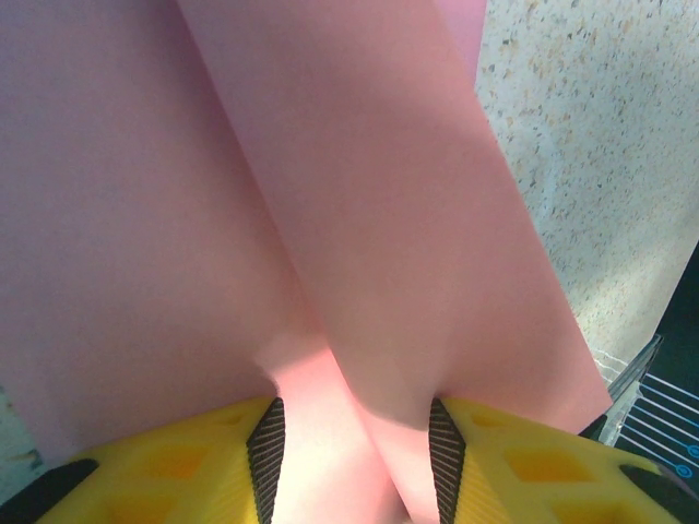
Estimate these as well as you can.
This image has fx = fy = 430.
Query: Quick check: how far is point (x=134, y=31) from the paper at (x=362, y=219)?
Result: 44 millimeters
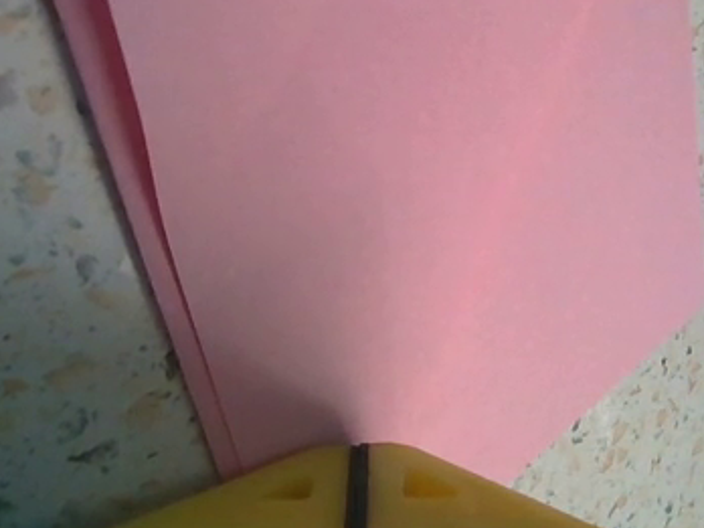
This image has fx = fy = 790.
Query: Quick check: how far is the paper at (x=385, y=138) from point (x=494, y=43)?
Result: 21 millimeters
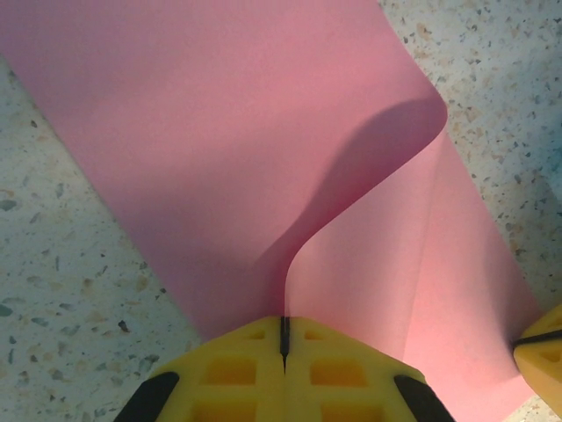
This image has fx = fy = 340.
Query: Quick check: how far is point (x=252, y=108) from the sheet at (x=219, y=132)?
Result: 11 millimeters
